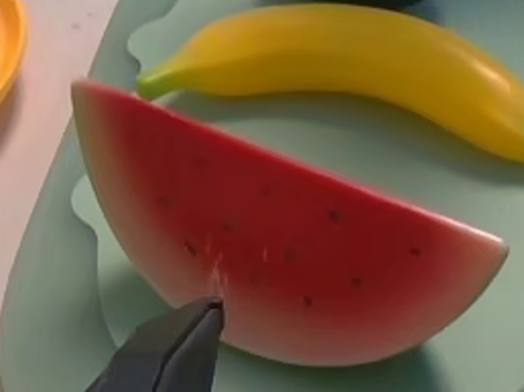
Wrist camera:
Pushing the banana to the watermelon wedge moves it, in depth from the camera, closer
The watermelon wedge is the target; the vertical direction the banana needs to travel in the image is down.
